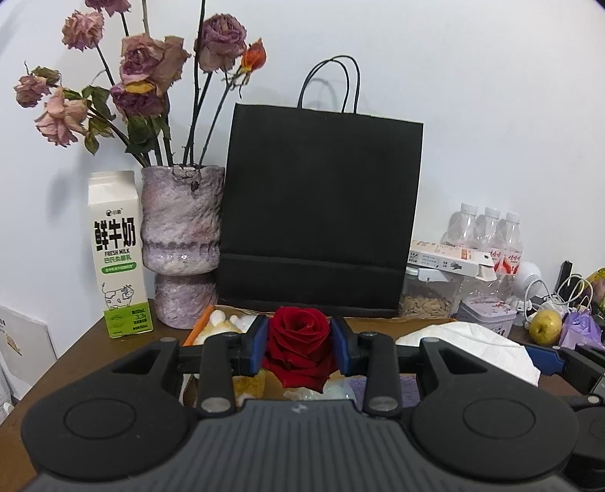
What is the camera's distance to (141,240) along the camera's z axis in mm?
342

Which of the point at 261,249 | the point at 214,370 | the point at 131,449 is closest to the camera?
the point at 131,449

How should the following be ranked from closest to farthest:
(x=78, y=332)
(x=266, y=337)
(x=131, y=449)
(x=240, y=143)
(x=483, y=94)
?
(x=131, y=449) < (x=266, y=337) < (x=240, y=143) < (x=483, y=94) < (x=78, y=332)

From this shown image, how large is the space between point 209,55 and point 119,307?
340 millimetres

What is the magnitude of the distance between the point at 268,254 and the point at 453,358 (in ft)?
0.996

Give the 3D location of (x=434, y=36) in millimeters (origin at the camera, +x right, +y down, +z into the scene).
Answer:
(251, -399, 389)

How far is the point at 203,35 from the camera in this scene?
22.9 centimetres

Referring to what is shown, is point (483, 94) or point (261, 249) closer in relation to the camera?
point (261, 249)

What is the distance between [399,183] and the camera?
0.344m

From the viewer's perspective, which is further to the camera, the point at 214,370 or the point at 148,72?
the point at 148,72

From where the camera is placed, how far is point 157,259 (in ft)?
1.136

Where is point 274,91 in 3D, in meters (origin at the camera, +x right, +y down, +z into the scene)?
(-0.046, -0.253, 0.417)

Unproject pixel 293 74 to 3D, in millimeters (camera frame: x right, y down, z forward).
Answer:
(-15, -283, 411)

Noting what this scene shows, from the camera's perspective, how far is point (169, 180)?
1.065ft

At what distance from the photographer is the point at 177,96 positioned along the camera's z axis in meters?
0.411

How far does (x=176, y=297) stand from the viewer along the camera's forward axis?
0.378 metres

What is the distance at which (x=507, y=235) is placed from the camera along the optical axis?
0.460 metres

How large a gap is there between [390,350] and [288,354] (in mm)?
58

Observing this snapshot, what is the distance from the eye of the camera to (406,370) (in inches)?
3.83

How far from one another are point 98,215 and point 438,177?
53.4cm

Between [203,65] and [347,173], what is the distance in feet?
0.713

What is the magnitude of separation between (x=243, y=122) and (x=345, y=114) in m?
0.129

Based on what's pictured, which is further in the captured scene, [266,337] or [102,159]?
[102,159]
